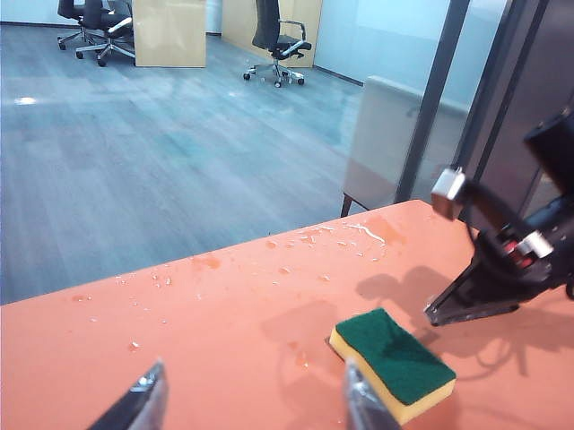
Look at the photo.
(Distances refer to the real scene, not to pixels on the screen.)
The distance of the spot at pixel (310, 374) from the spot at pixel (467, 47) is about 0.65 metres.
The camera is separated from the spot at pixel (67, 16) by 4.49 metres.
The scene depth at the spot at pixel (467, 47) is 0.74 metres.
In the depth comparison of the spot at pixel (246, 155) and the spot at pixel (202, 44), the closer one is the spot at pixel (246, 155).
